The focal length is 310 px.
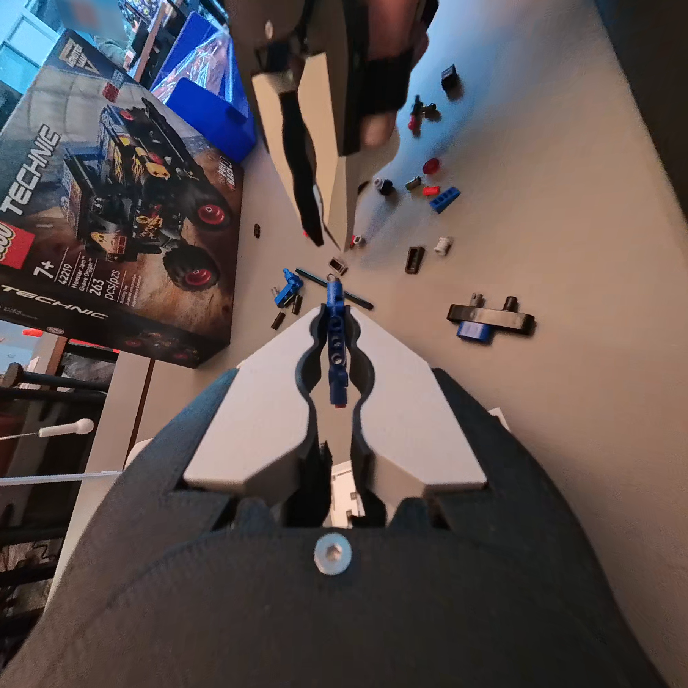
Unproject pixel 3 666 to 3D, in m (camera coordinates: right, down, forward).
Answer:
(-1.552, 1.471, 1.359)

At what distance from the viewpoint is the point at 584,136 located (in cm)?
15.1

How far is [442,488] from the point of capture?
64 millimetres

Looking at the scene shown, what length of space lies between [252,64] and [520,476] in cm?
22.8

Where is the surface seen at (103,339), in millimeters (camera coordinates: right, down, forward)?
(-212, -4, 263)

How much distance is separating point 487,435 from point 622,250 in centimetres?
11.5

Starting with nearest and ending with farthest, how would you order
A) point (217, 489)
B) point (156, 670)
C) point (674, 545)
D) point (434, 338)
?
point (156, 670), point (217, 489), point (674, 545), point (434, 338)

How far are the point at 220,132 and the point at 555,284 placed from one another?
42.2 cm

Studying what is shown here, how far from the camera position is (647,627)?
9.9 centimetres

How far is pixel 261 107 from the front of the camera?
182 millimetres

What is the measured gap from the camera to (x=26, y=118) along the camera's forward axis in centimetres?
21.9

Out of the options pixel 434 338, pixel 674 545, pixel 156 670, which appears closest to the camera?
pixel 156 670

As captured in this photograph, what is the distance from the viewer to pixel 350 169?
0.167 m

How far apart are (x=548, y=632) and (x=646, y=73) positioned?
0.206 meters

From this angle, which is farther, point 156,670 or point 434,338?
point 434,338

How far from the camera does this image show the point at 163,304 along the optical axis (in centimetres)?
26.2

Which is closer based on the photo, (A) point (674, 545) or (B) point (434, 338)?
(A) point (674, 545)

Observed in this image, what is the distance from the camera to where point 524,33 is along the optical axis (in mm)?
189

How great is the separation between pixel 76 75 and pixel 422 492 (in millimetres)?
413

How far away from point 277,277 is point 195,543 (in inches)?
10.14

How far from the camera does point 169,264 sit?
0.277 meters

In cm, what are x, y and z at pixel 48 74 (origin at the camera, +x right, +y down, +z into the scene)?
(-24.1, -21.9, 24.0)

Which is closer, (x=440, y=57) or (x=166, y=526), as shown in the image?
(x=166, y=526)
